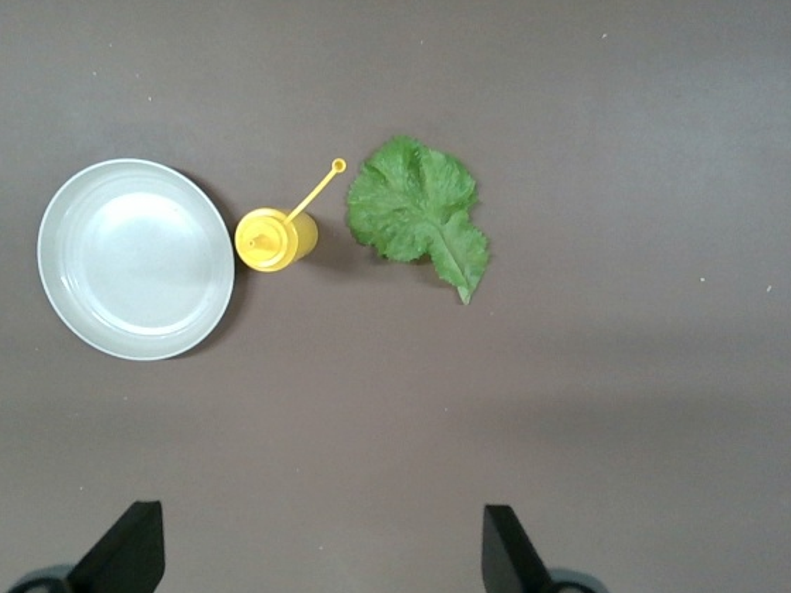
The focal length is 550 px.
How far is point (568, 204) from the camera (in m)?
0.523
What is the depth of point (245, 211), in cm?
54.4
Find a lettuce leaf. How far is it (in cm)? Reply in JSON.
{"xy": [411, 196], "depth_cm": 52.1}
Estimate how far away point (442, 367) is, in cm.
56.2
